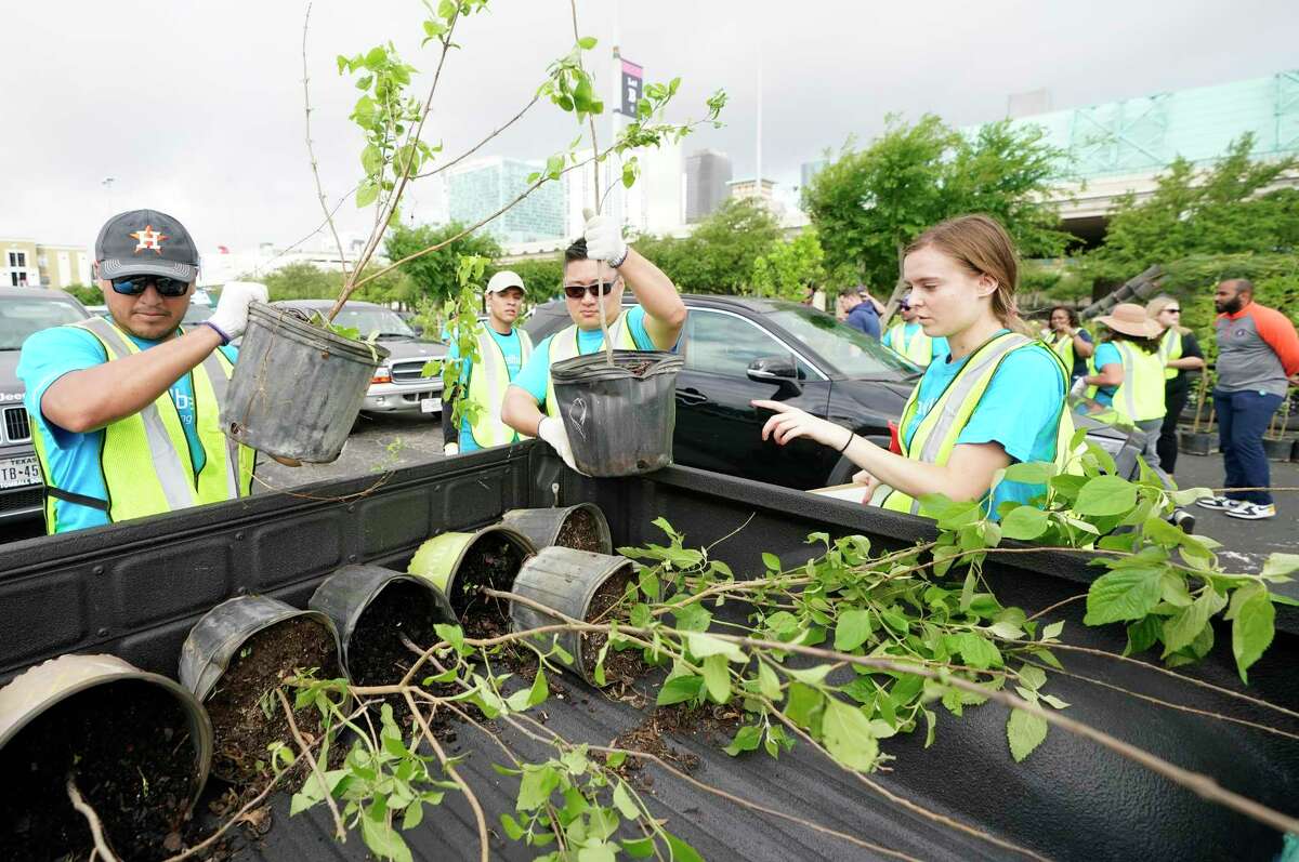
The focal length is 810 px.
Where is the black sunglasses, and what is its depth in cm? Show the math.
Position in the image: (145, 280)
Edges: (112, 283), (188, 286)
Size in pixels = √((188 − 112)² + (286 − 283)²) = 76 px
Physical size ≈ 16.5 cm
Depth = focal length × physical size / size in pixels = 810 × 16.5 / 76 = 175.9 cm
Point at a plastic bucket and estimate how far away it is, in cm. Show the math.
Position in the image: (297, 386)
Edges: (265, 452), (324, 330)
Size in pixels = √((324 − 265)² + (452 − 330)²) = 136 px
Physical size ≈ 25.5 cm
Depth = focal length × physical size / size in pixels = 810 × 25.5 / 136 = 151.9 cm
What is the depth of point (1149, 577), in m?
1.216
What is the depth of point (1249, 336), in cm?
461.5
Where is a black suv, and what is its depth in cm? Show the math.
Position in the image: (795, 378)
Edges: (530, 331), (1132, 451)
Size in pixels = √((1132 − 530)² + (451 − 331)²) = 614 px
Physical size ≈ 331.4 cm
Depth = focal length × physical size / size in pixels = 810 × 331.4 / 614 = 437.2 cm
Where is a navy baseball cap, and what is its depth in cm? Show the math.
Position in the image: (145, 247)
Edges: (95, 240), (197, 253)
Size in pixels = √((197 − 95)² + (253 − 240)²) = 103 px
Physical size ≈ 21.9 cm
Depth = focal length × physical size / size in pixels = 810 × 21.9 / 103 = 172.2 cm
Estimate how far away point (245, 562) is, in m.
1.577
